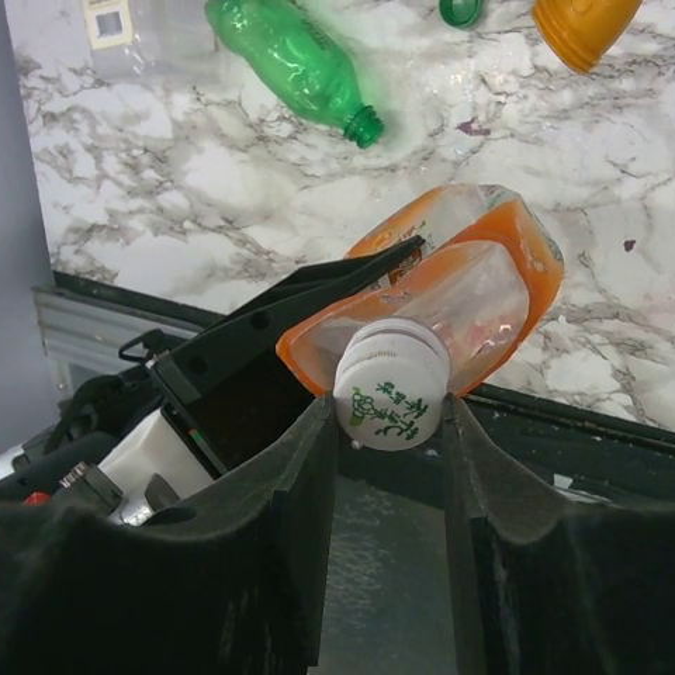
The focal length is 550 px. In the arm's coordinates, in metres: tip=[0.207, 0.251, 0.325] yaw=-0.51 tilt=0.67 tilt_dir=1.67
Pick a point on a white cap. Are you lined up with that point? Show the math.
White cap: pixel (393, 371)
Where the gripper would land if lowered vertically: (393, 413)
Error right in the image ≈ 0.003 m
Error up in the image ≈ 0.015 m
Image right, in the arm's axes = (cos(yaw), sin(yaw)) = (cos(-0.51), sin(-0.51)) = (0.873, -0.488)
Image up, in the arm's axes = (-sin(yaw), cos(yaw)) = (0.488, 0.873)
Move = error right × image right + error up × image up = 0.003 × (0.873, -0.488) + 0.015 × (0.488, 0.873) = (0.010, 0.012) m
Goal = tip + move = (0.207, 0.251) + (0.010, 0.012) = (0.217, 0.263) m
Length of the move = √(0.010² + 0.012²) = 0.016 m
Lined up (within 0.02 m)? 0.016 < 0.02, so yes
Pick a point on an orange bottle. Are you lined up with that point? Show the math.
Orange bottle: pixel (581, 28)
Where the gripper would land if lowered vertically: (393, 413)
Error right in the image ≈ 0.040 m
Error up in the image ≈ 0.093 m
Image right, in the arm's axes = (cos(yaw), sin(yaw)) = (cos(-0.51), sin(-0.51)) = (0.873, -0.488)
Image up, in the arm's axes = (-sin(yaw), cos(yaw)) = (0.488, 0.873)
Move = error right × image right + error up × image up = 0.040 × (0.873, -0.488) + 0.093 × (0.488, 0.873) = (0.080, 0.062) m
Goal = tip + move = (0.207, 0.251) + (0.080, 0.062) = (0.287, 0.313) m
Length of the move = √(0.080² + 0.062²) = 0.101 m
Lined up (within 0.02 m)? 0.101 ≥ 0.02, so no
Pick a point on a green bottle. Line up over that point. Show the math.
Green bottle: pixel (305, 69)
Where the gripper would land if lowered vertically: (393, 413)
Error right in the image ≈ -0.197 m
Error up in the image ≈ 0.127 m
Image right, in the arm's axes = (cos(yaw), sin(yaw)) = (cos(-0.51), sin(-0.51)) = (0.873, -0.488)
Image up, in the arm's axes = (-sin(yaw), cos(yaw)) = (0.488, 0.873)
Move = error right × image right + error up × image up = -0.197 × (0.873, -0.488) + 0.127 × (0.488, 0.873) = (-0.110, 0.207) m
Goal = tip + move = (0.207, 0.251) + (-0.110, 0.207) = (0.097, 0.458) m
Length of the move = √((-0.110)² + 0.207²) = 0.234 m
Lined up before moving (within 0.02 m)? 0.234 ≥ 0.02, so no
